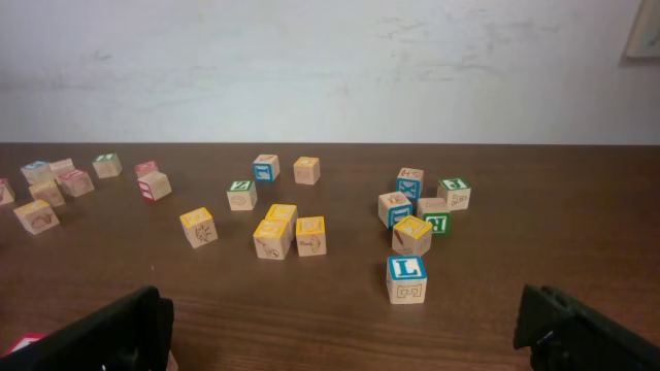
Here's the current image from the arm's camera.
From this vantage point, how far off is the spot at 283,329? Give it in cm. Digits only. 28.6
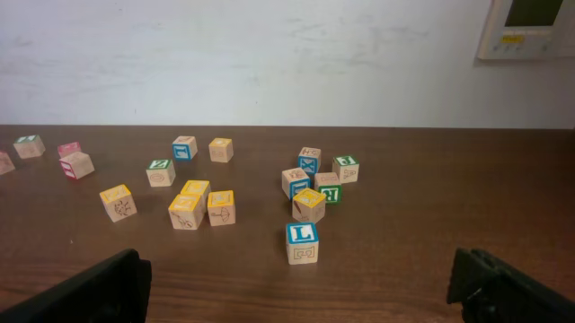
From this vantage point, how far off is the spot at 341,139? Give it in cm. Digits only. 57.3
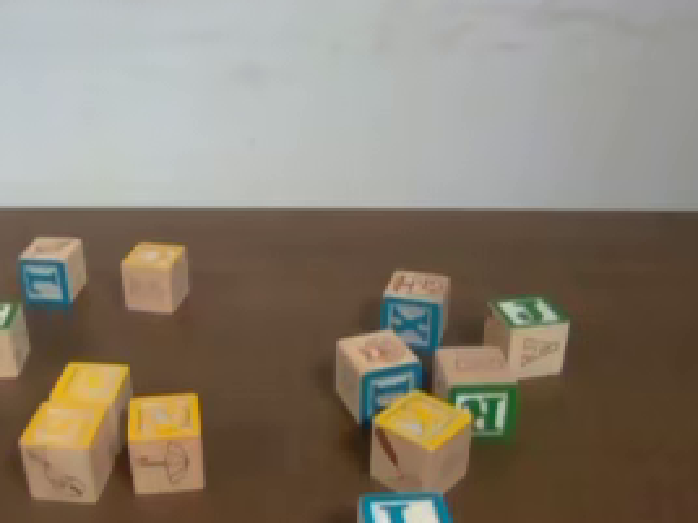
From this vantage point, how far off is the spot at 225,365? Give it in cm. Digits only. 44.4
